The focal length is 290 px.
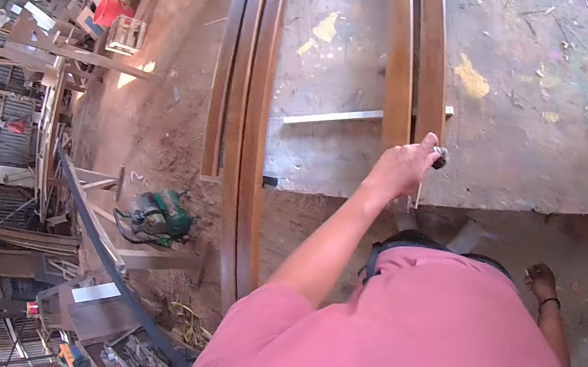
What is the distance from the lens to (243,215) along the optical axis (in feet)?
2.670

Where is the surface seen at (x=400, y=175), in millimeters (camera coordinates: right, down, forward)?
(180, -13, 476)

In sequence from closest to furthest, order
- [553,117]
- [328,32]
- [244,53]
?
[553,117] < [328,32] < [244,53]

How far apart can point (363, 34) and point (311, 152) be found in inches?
13.70

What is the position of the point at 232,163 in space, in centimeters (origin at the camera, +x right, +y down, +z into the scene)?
(-18.2, -5.6, 84.6)

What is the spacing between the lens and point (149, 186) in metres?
2.474

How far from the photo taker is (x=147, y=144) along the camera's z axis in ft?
8.444

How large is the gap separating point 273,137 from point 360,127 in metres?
0.257

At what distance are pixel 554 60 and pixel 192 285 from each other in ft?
8.225

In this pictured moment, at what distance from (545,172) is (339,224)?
0.469 meters

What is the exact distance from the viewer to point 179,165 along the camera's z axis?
2.228m

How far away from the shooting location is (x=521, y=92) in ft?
1.585

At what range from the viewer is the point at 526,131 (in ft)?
1.579

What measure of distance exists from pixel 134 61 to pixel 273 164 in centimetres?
340.9

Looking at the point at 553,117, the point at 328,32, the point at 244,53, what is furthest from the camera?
the point at 244,53

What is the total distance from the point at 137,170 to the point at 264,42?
7.933 feet

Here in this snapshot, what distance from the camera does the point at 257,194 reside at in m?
0.803

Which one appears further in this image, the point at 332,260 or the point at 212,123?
the point at 212,123

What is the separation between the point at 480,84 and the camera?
535 mm

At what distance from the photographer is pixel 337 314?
12.42 inches

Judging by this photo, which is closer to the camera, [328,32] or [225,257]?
[328,32]

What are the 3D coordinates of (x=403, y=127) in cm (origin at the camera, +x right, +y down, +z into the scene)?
(23.5, -12.1, 59.5)

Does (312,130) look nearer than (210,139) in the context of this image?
Yes
